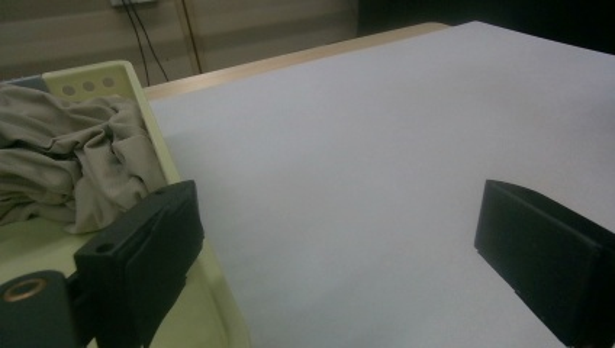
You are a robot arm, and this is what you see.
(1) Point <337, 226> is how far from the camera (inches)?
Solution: 9.1 inches
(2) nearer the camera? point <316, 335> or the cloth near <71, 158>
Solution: Point <316, 335>
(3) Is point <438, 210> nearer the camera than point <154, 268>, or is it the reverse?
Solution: Point <154, 268>
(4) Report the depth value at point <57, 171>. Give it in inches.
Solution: 8.0 inches
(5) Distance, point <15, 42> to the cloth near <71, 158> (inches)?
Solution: 50.6 inches
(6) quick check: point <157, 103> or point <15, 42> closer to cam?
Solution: Point <157, 103>
